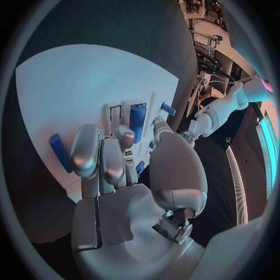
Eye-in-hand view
Compare pixel (108, 57) with the blue cylinder at (137, 119): which one is closer to the camera? Answer in JSON.
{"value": "pixel (108, 57)"}

If I drew a straight line from pixel (144, 106) to the blue cylinder at (137, 119), how long would it be, in cm? Answer in JSON.
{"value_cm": 2.9}

Of pixel (132, 101) and pixel (82, 120), which one is farther from the camera? Answer in JSON.
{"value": "pixel (132, 101)"}

Could you estimate how far pixel (176, 70) is from the camera, in cm? Answer in JSON.
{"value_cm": 21.6}

How far away does pixel (139, 123) sit from the point where this was shot, in cm? Answer in JSON.
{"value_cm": 14.1}

Estimate how far from the lens pixel (78, 122) is. Answer in cm. Answer in JSON.
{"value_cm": 8.8}

